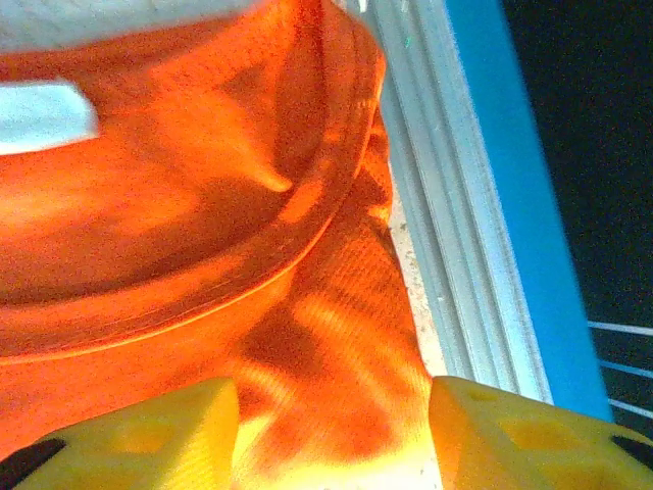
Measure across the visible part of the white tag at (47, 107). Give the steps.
Actual size ≈ 1.7 cm
Edges: (46, 83), (49, 148)
Apparent size = sqrt((49 - 46)^2 + (148 - 83)^2) = 65 px
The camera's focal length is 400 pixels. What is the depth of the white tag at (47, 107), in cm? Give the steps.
Distance = focal length * actual size / apparent size = 400 * 1.7 / 65 = 10.5 cm
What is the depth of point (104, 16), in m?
0.142
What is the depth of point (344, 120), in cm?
11.5
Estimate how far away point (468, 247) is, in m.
0.171
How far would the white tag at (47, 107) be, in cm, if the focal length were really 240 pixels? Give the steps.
Distance = focal length * actual size / apparent size = 240 * 1.7 / 65 = 6.3 cm
